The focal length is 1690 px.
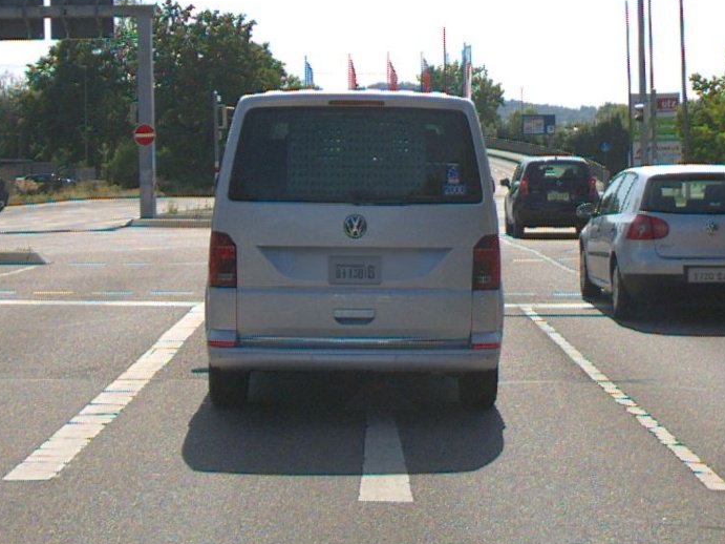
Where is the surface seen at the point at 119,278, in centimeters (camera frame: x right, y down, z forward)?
(-309, 8, 2172)

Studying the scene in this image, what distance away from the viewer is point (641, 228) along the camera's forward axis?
52.9 ft

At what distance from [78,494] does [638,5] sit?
4296 centimetres

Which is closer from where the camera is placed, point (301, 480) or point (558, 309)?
point (301, 480)

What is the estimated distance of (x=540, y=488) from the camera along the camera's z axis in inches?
317

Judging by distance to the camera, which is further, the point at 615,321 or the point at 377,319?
the point at 615,321

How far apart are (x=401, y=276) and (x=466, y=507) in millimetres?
2337

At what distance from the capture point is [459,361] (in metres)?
9.75

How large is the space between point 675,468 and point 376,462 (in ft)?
5.01

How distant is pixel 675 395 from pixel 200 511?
4632 mm

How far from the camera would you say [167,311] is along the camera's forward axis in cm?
1732

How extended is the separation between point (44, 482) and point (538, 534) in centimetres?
247

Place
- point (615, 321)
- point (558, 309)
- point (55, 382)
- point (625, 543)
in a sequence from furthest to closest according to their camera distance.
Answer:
1. point (558, 309)
2. point (615, 321)
3. point (55, 382)
4. point (625, 543)

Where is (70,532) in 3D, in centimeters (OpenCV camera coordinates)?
(-121, 102, 714)

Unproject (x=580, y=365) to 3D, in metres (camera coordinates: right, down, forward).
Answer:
(1.67, 0.68, 12.97)

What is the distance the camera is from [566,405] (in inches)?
429

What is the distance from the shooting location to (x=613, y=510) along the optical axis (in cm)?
763

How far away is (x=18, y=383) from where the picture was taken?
11.8 m

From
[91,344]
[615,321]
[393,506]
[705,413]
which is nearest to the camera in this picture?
[393,506]

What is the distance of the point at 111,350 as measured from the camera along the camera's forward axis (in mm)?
13897

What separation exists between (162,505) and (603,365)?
597cm

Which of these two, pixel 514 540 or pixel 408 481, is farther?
pixel 408 481

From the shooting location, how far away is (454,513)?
7641 millimetres
